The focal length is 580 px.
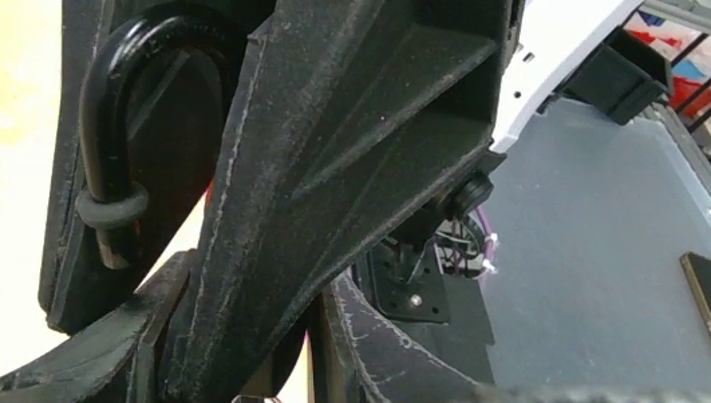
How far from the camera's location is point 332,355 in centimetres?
8.4

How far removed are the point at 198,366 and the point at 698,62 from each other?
2767 millimetres

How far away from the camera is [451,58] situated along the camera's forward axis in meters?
0.10

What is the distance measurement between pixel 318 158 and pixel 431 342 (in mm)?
433

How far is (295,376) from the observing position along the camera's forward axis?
43.9 centimetres

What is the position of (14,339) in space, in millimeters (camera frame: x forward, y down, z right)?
(366, 93, -230)

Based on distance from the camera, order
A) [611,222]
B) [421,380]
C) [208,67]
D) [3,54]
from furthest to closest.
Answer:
[611,222], [3,54], [208,67], [421,380]

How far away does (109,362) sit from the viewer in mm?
77

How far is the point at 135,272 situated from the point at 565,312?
551mm

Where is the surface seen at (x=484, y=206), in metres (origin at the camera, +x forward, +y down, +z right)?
(0.643, 0.005, 0.136)

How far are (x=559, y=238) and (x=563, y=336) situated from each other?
126 mm

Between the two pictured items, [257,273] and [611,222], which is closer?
[257,273]

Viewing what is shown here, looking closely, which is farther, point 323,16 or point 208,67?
point 208,67

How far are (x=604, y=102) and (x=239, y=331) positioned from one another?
34.16 inches

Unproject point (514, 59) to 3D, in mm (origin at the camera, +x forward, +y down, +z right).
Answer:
(422, -102, 113)

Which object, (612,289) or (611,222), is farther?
(611,222)

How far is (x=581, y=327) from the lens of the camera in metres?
0.59

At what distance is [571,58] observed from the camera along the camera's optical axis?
0.41 m

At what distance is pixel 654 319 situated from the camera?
63.7 centimetres

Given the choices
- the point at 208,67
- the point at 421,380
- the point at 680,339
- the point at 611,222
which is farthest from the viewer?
the point at 611,222

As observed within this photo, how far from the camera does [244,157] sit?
0.08m

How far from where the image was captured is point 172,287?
111mm

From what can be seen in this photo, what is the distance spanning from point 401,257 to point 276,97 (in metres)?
0.45
